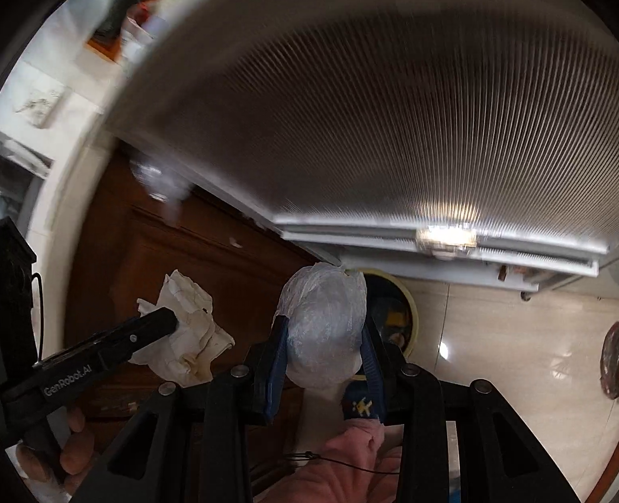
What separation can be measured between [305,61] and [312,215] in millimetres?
266

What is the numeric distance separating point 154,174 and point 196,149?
81 mm

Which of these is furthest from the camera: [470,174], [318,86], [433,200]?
[433,200]

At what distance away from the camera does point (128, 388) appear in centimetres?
23.5

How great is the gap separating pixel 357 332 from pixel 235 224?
36.2 cm

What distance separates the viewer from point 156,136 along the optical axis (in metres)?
0.205

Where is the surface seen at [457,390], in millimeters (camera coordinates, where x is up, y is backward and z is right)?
(-46, -62, 49)

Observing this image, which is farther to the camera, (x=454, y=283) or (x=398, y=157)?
(x=454, y=283)

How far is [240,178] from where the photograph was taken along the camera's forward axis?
0.295 meters

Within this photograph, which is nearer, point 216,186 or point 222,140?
point 222,140

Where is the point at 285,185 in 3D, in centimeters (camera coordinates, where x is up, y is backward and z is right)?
(8.1, -29.7, -3.0)

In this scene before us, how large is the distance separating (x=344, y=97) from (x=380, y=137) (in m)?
0.047

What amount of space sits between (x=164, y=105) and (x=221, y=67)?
0.072 metres

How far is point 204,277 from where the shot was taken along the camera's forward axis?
14.83 inches

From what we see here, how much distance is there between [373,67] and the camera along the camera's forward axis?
0.348 ft

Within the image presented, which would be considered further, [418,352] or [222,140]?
[418,352]

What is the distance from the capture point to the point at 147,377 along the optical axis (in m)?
0.270

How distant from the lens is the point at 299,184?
28.9 cm

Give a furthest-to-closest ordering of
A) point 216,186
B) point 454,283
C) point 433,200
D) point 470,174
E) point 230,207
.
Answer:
1. point 454,283
2. point 230,207
3. point 216,186
4. point 433,200
5. point 470,174

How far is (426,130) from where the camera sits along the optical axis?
147 mm

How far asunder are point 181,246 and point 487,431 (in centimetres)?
38.1

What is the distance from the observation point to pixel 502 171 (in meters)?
0.154

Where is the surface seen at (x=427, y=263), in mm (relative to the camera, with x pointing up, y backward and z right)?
(-29, -609, 314)
